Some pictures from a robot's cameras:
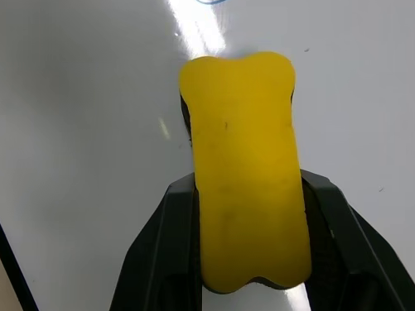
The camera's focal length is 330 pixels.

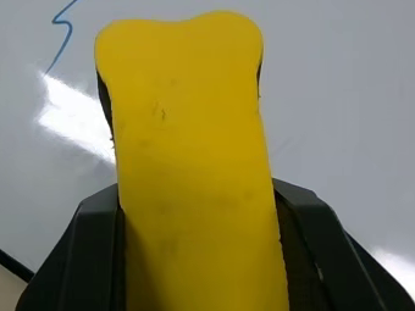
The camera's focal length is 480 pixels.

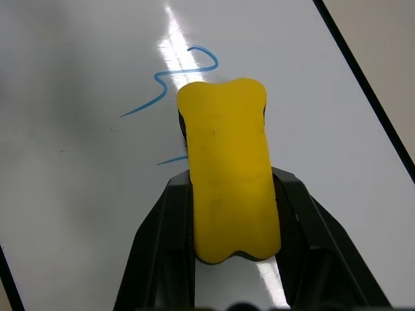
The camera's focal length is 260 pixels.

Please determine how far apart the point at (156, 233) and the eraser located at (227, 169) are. 3.1 centimetres
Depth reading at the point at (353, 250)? 6.2 centimetres
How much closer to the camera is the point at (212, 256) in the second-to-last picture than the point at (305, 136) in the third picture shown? 5.0 centimetres
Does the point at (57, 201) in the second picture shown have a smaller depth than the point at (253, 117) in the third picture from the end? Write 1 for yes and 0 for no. 0
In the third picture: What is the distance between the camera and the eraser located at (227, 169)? 8.2 centimetres
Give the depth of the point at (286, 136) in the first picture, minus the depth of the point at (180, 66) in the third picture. -5.1 centimetres
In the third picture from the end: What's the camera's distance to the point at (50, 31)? 11.8 centimetres
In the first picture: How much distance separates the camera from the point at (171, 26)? 12.1 centimetres
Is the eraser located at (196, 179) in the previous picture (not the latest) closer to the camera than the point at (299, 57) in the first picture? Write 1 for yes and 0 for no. 1
